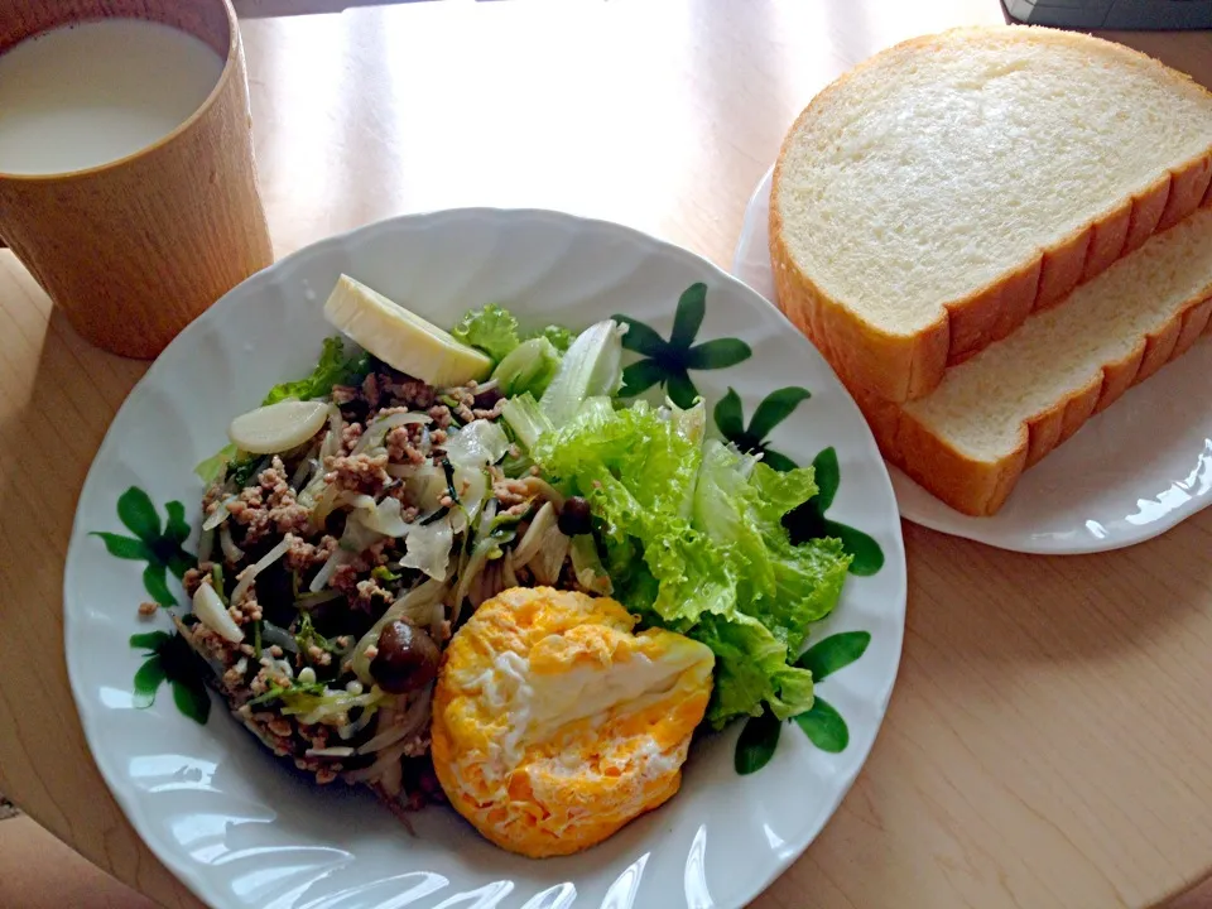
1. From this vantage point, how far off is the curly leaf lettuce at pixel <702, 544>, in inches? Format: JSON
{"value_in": 18.2}
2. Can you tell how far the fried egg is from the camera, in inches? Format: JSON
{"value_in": 17.3}
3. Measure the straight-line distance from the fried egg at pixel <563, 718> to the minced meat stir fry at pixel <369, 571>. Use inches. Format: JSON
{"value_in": 3.0}
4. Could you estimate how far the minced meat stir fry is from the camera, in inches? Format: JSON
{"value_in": 18.4}
